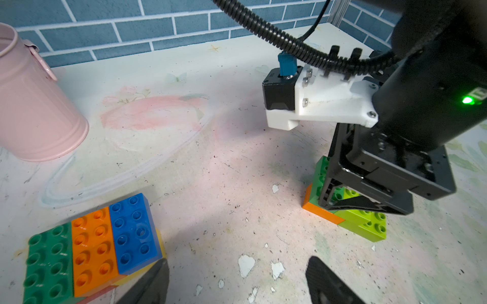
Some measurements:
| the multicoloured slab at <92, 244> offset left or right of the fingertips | Left 13 centimetres. |
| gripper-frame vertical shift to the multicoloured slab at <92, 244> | Down 4 centimetres. |
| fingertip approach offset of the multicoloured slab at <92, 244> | 4 centimetres. |
